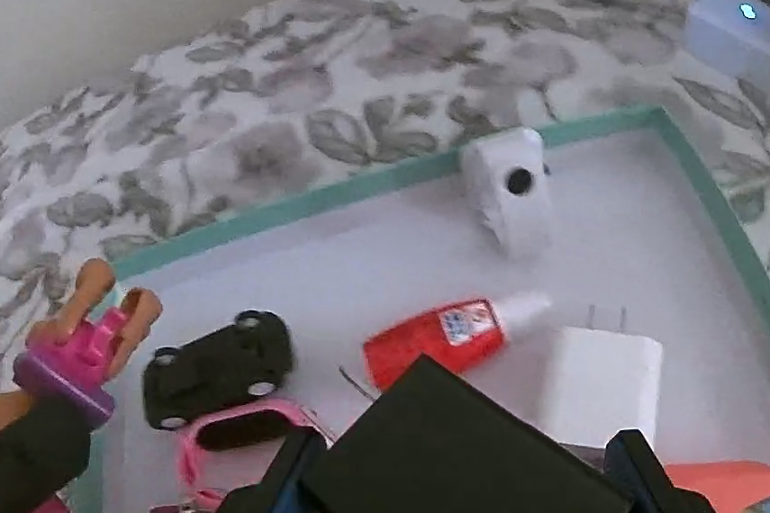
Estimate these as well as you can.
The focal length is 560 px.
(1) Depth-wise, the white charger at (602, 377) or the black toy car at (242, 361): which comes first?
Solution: It looks like the white charger is nearer.
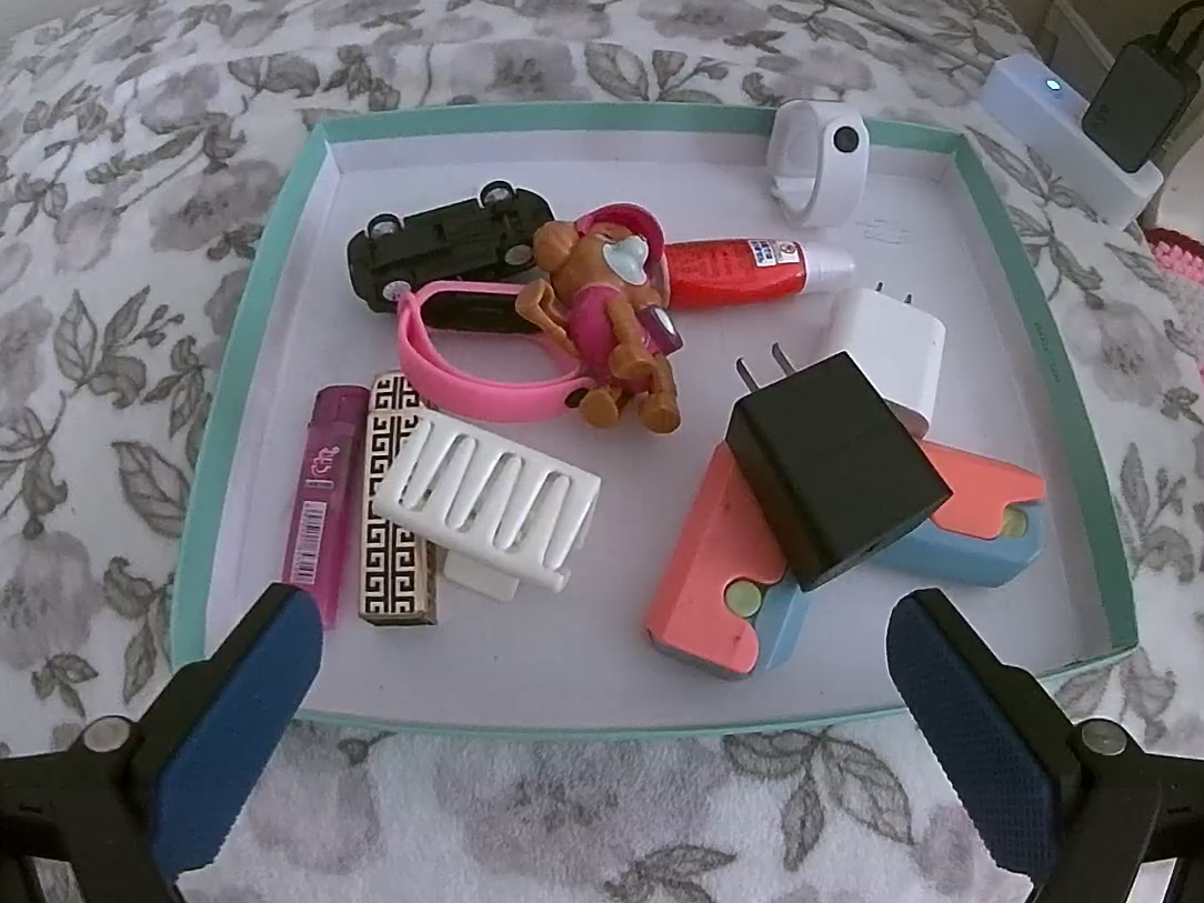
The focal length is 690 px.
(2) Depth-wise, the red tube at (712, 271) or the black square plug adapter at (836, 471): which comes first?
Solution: It looks like the black square plug adapter is nearer.
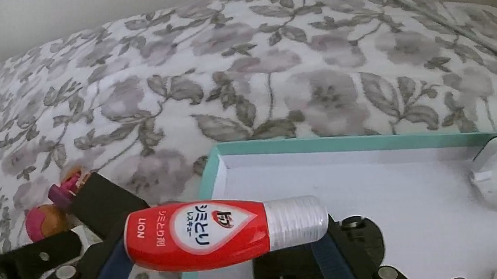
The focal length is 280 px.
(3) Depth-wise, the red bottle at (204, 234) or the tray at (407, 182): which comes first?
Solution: It looks like the red bottle is nearer.
